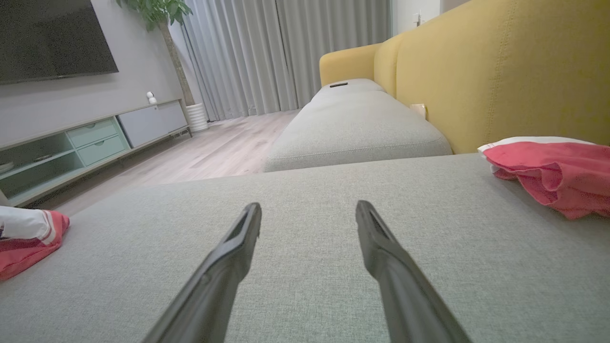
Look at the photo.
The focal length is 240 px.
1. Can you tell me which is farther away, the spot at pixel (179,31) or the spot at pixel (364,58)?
The spot at pixel (179,31)
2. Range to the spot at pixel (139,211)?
Approximately 16.7 in
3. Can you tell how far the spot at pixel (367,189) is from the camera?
Approximately 13.6 in
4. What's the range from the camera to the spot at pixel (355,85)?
Approximately 74.0 in
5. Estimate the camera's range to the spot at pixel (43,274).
Approximately 12.1 in
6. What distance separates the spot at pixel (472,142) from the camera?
Approximately 23.2 in
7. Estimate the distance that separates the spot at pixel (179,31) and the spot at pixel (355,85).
Approximately 126.8 in
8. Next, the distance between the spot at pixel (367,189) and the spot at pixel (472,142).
Approximately 17.1 in
